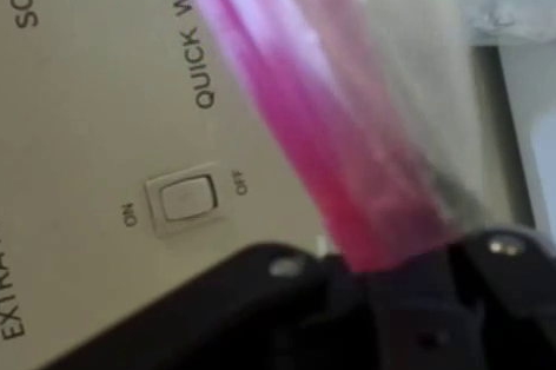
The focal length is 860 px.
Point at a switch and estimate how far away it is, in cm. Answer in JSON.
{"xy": [189, 198], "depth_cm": 23.7}
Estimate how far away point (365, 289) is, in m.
0.118
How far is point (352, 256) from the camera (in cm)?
12.7
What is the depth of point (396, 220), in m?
0.125
